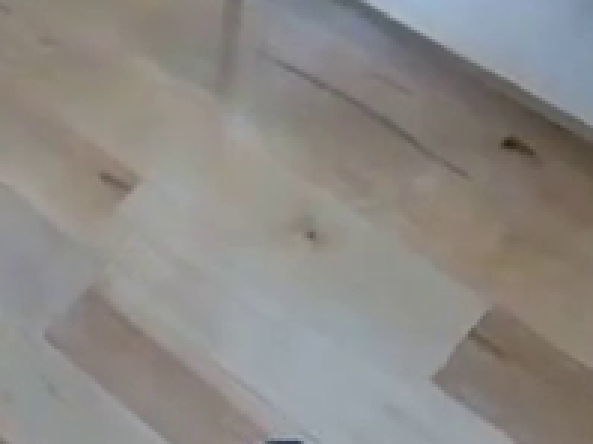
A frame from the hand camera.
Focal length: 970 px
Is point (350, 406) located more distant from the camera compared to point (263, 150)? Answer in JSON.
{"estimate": false}

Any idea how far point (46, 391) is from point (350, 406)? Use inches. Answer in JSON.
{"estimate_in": 6}

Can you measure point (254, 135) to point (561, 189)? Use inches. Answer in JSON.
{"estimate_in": 6}

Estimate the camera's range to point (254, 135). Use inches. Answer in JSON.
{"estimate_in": 19}

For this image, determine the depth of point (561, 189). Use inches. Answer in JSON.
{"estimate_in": 17}

